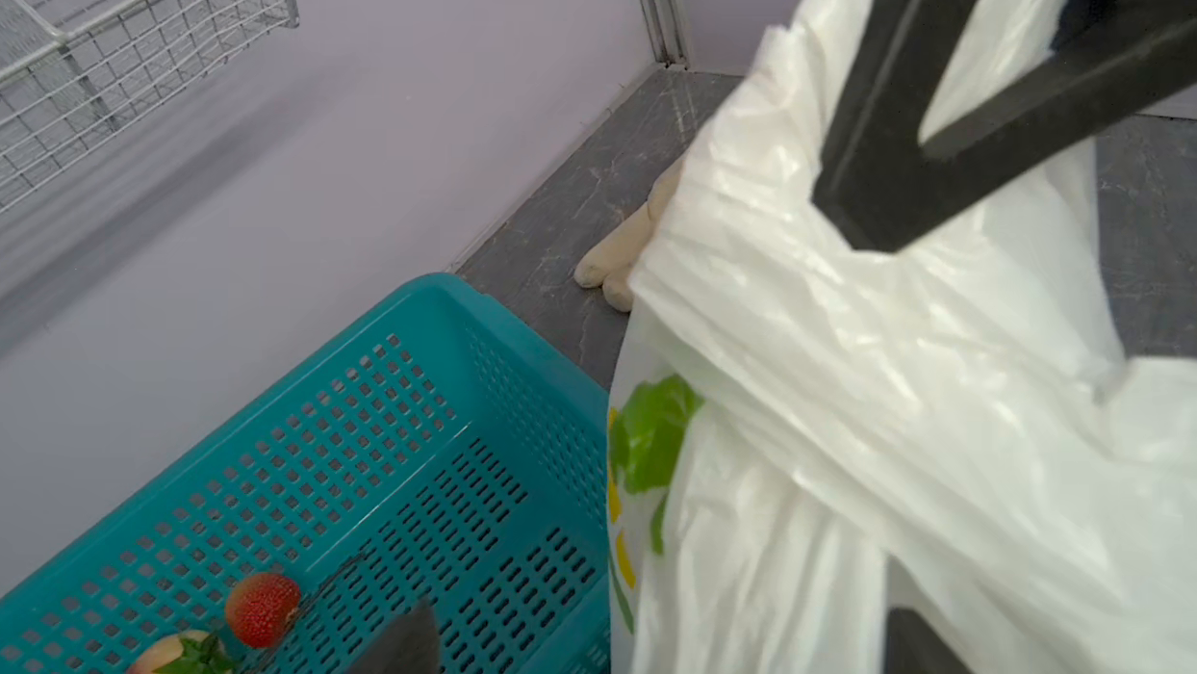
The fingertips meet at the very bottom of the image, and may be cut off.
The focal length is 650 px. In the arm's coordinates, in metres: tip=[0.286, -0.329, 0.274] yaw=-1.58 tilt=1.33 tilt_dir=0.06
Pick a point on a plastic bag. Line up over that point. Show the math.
Plastic bag: pixel (1132, 525)
Where the gripper would land: (634, 657)
Gap right in the image ≈ 0.065 m
Gap up in the image ≈ 0.002 m
Image right, in the arm's axes = (cos(yaw), sin(yaw)) = (cos(-1.58), sin(-1.58)) = (-0.009, -1.000)
Image up, in the arm's axes = (-sin(yaw), cos(yaw)) = (1.000, -0.009)
Move = gap right * image right + gap up * image up = 0.065 * (-0.009, -1.000) + 0.002 * (1.000, -0.009) = (0.001, -0.065) m
Target = tip + move = (0.286, -0.329) + (0.001, -0.065) = (0.287, -0.394) m
Distance to move = sqrt(0.001^2 + (-0.065)^2) = 0.065 m
Lined up before the move (within 0.02 m)? 0.065 >= 0.02, so no
